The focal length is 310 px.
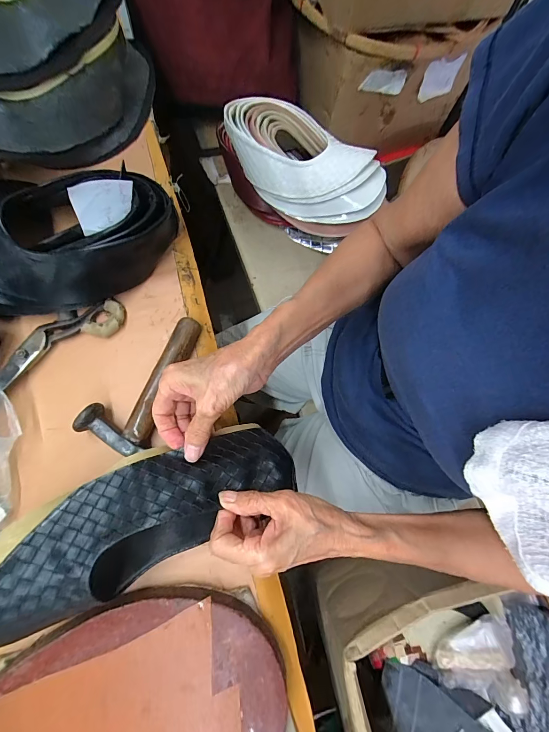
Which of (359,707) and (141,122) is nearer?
(359,707)

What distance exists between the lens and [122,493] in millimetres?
254

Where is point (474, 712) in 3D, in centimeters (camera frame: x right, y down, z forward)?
(26.6, 46.3, 42.3)

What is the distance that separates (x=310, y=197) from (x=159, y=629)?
60.7cm

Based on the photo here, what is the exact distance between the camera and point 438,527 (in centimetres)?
26.9

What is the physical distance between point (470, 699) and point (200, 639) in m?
0.42

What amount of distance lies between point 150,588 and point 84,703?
0.09 meters

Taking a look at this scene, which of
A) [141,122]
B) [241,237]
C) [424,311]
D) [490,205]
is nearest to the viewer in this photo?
[490,205]

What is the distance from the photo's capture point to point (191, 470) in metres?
0.27

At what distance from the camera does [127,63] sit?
1.335 feet

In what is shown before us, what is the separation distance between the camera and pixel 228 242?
3.220ft

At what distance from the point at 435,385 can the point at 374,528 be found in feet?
0.42

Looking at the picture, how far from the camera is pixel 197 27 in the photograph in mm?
578

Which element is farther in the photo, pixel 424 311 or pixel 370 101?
pixel 370 101

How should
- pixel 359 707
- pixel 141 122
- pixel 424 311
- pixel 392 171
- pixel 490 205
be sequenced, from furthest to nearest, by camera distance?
pixel 392 171 > pixel 141 122 > pixel 359 707 > pixel 424 311 > pixel 490 205

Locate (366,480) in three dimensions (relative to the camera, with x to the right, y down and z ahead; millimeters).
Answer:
(131, 164, 448)

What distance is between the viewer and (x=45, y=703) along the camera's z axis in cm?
25.1

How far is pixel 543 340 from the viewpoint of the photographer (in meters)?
0.17

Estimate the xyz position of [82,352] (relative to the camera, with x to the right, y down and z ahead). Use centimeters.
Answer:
(-21.0, -1.4, 33.5)

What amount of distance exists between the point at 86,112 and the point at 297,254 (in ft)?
1.33

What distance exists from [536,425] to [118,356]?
1.186ft

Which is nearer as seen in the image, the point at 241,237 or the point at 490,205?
the point at 490,205

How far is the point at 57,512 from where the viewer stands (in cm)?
24.0
